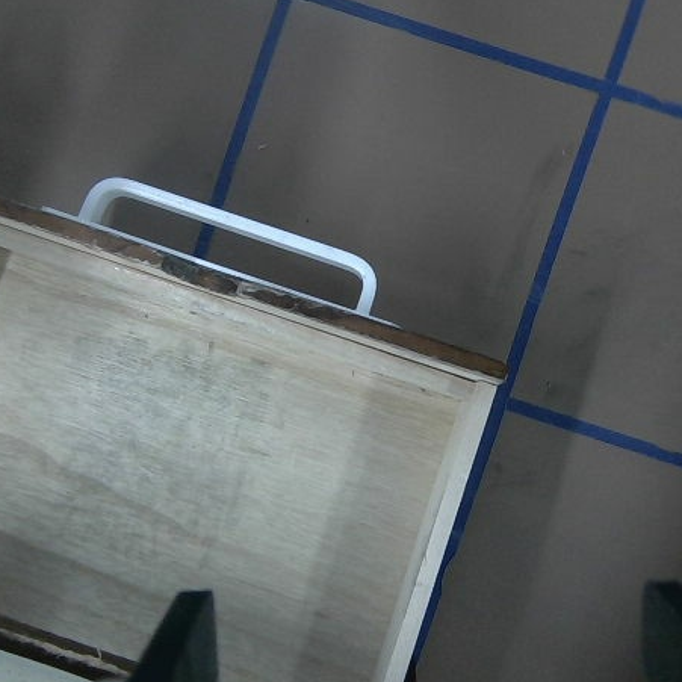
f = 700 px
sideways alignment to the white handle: 154 millimetres to the left
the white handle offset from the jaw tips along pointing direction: 238 millimetres
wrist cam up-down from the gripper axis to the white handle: 123 millimetres up
